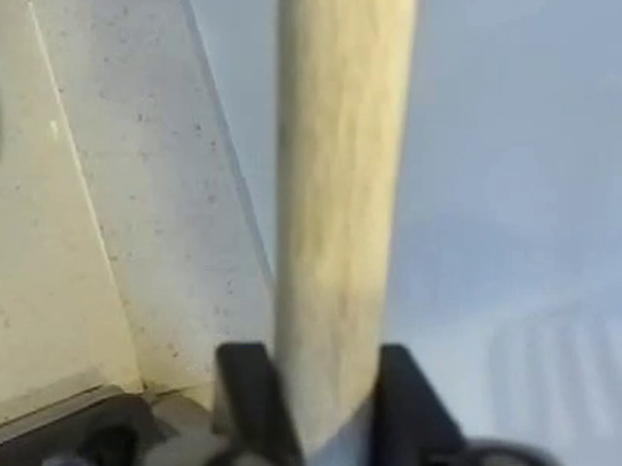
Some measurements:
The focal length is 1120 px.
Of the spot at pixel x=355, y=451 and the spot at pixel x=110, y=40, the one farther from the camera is the spot at pixel x=110, y=40.
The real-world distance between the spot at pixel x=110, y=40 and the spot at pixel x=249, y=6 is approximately 94 mm.
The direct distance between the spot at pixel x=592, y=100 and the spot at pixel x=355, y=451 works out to 500 mm.
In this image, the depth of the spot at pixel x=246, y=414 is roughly 144 mm.
